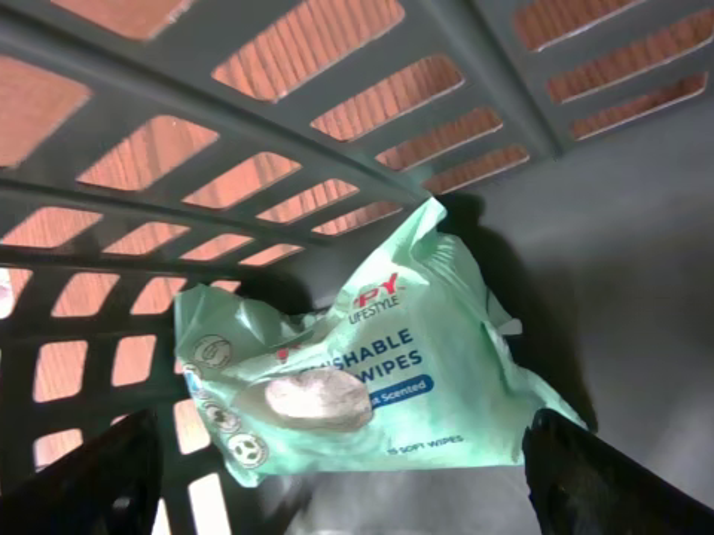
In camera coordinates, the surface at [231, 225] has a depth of 12.1 cm.
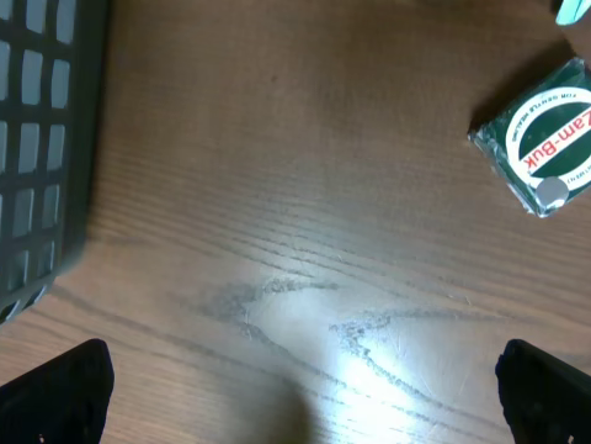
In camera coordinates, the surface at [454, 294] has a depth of 26.2 cm.
